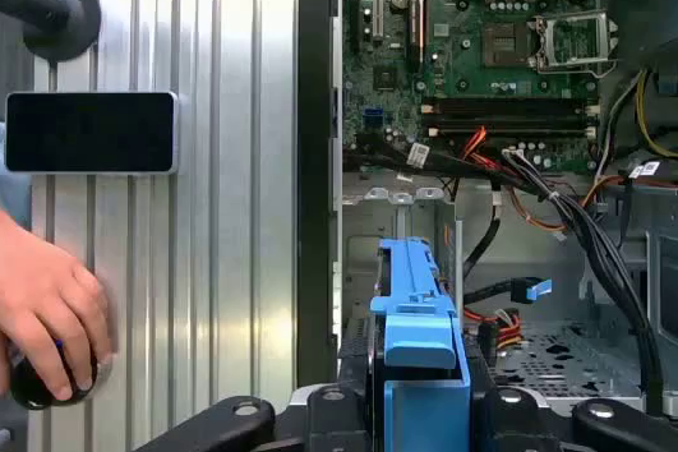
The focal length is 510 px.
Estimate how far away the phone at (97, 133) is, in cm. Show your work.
Real size ~ 16.7 cm
Edges: (5, 133), (178, 133)
Apparent size = 178 - 5 = 173 px
Depth = focal length * real size / apparent size = 510 * 16.7 / 173 = 49.2 cm
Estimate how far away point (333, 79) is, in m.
0.314
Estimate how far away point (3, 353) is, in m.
0.427
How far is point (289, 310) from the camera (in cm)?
47.7
